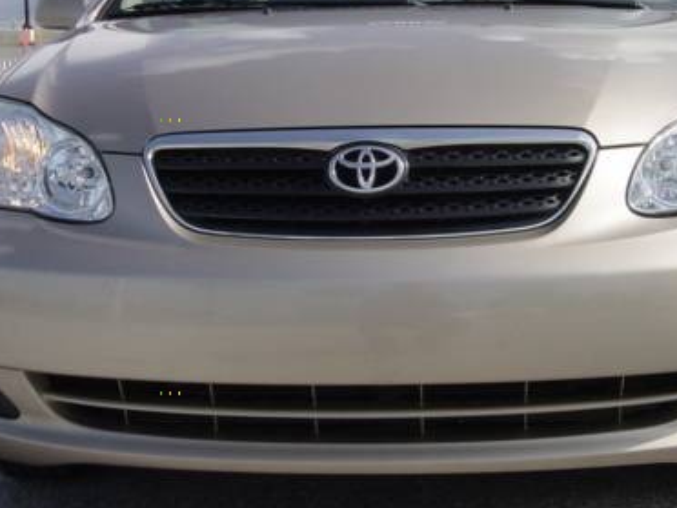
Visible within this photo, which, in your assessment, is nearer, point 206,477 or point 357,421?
point 357,421

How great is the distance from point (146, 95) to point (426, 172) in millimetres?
596

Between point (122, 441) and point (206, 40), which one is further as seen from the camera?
point (206, 40)

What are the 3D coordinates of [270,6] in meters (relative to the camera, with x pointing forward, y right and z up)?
(3.30, -0.18, 0.66)

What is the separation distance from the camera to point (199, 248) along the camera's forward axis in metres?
2.25

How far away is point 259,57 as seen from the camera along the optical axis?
260 cm

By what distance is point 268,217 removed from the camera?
7.50ft

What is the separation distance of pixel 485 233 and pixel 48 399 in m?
0.87

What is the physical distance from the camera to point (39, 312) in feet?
7.51

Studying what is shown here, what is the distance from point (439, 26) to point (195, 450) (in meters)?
1.12

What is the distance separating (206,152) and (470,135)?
0.49m

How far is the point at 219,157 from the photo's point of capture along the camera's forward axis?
234 cm

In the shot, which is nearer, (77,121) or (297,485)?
(77,121)

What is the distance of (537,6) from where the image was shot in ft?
10.4

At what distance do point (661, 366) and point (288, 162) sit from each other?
0.77 m

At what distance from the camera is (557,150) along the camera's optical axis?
229 cm

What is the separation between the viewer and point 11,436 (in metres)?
2.42

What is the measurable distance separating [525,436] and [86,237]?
875 mm

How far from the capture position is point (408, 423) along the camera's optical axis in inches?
88.6

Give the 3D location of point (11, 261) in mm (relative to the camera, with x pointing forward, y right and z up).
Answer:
(2335, -602, -13)

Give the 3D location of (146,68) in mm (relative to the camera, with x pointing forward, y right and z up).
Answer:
(2602, -399, 386)
